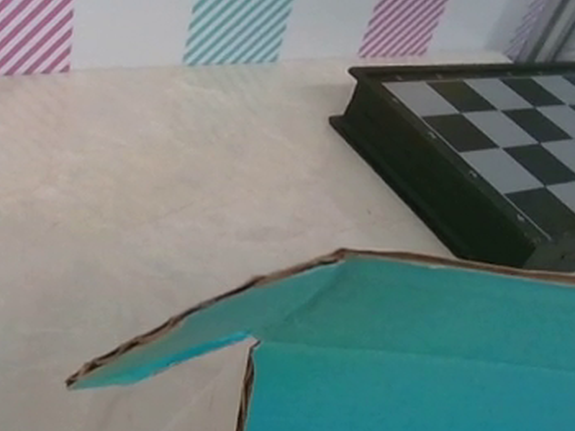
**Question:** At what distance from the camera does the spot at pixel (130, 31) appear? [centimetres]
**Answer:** From the lens, the spot at pixel (130, 31) is about 44.5 centimetres away.

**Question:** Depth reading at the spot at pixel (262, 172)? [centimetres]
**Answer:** Relative to the camera, the spot at pixel (262, 172) sits at a depth of 41.0 centimetres.

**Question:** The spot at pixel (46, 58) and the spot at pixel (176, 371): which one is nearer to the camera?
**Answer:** In this photo, of the spot at pixel (46, 58) and the spot at pixel (176, 371), the one closer to the camera is the spot at pixel (176, 371).

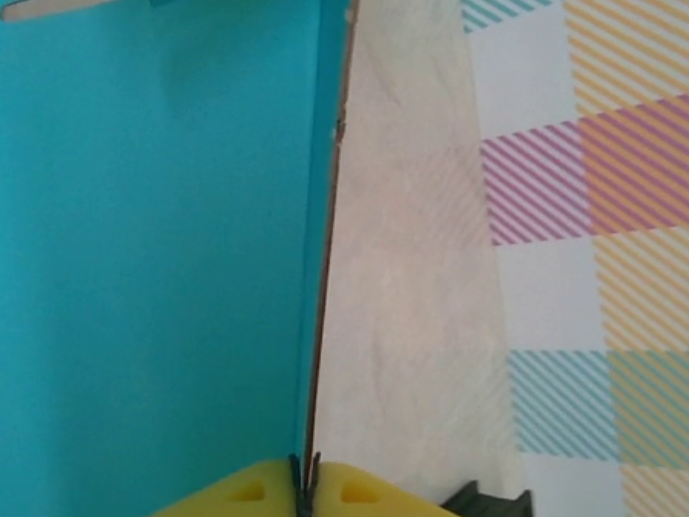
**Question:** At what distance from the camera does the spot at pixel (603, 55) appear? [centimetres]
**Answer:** From the lens, the spot at pixel (603, 55) is about 44.7 centimetres away.

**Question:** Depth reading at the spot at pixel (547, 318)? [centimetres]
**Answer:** Relative to the camera, the spot at pixel (547, 318) sits at a depth of 49.3 centimetres.

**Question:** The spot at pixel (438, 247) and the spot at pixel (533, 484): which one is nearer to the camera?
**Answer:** In this photo, of the spot at pixel (438, 247) and the spot at pixel (533, 484), the one closer to the camera is the spot at pixel (438, 247).

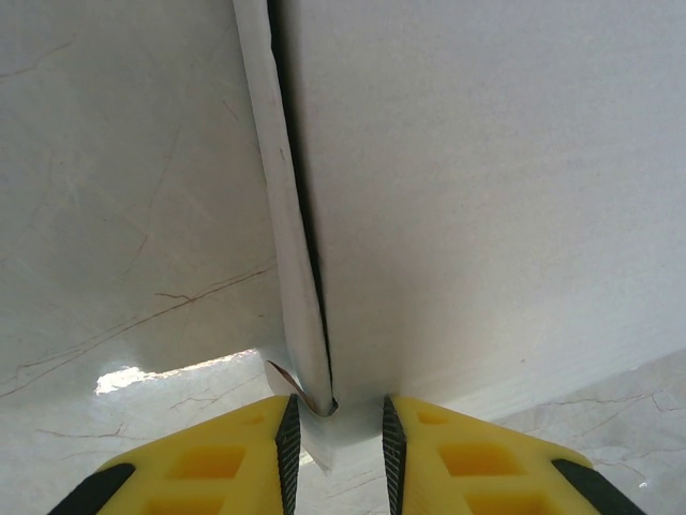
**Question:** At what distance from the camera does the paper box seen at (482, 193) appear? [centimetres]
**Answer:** From the lens, the paper box seen at (482, 193) is about 11.2 centimetres away.

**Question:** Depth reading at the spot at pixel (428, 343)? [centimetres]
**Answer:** Relative to the camera, the spot at pixel (428, 343) sits at a depth of 11.9 centimetres.

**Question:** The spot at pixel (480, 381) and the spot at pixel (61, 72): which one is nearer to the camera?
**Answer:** In this photo, of the spot at pixel (480, 381) and the spot at pixel (61, 72), the one closer to the camera is the spot at pixel (61, 72).

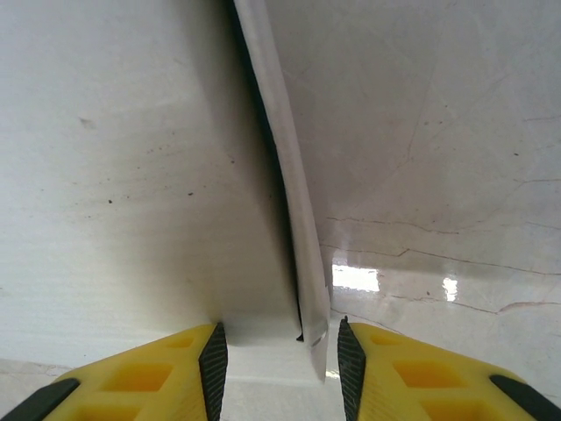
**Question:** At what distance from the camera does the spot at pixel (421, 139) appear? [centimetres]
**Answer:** From the lens, the spot at pixel (421, 139) is about 9.1 centimetres away.

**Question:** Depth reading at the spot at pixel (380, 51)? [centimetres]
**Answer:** Relative to the camera, the spot at pixel (380, 51) sits at a depth of 8.6 centimetres.

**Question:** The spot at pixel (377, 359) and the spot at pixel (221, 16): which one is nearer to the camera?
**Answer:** In this photo, of the spot at pixel (377, 359) and the spot at pixel (221, 16), the one closer to the camera is the spot at pixel (377, 359).

